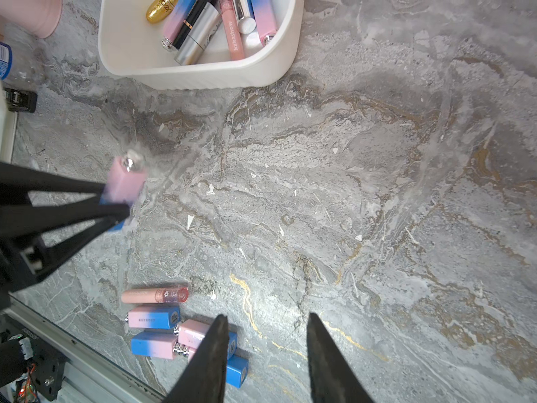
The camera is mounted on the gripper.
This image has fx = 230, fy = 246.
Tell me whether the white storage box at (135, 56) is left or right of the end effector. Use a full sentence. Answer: From the hand's current position, the white storage box at (135, 56) is to the left.
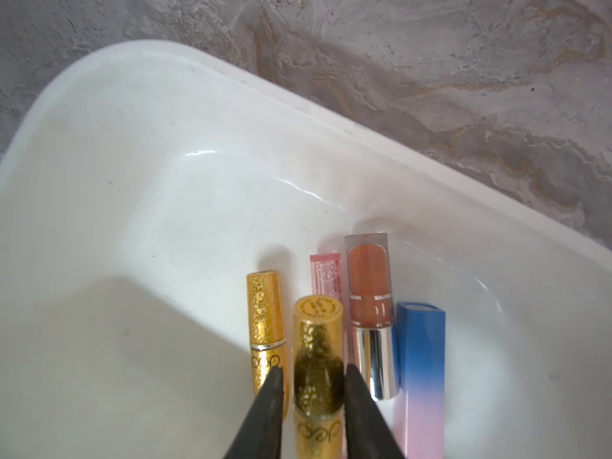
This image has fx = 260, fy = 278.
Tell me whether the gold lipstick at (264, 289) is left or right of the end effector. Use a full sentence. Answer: From the hand's current position, the gold lipstick at (264, 289) is to the left.
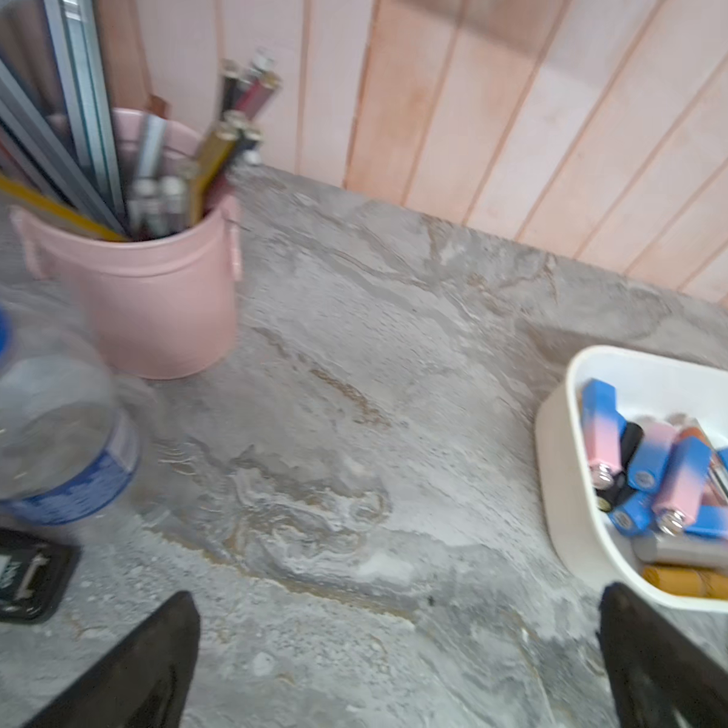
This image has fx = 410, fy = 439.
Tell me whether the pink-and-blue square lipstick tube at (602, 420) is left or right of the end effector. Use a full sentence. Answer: From the hand's current position, the pink-and-blue square lipstick tube at (602, 420) is to the right.
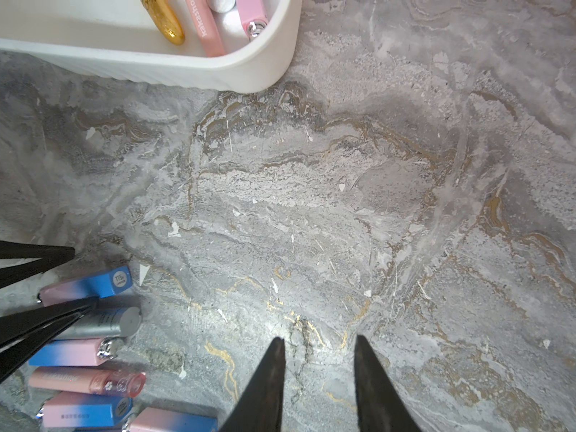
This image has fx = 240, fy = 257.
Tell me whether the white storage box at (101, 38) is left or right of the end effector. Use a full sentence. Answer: From the hand's current position, the white storage box is to the left.
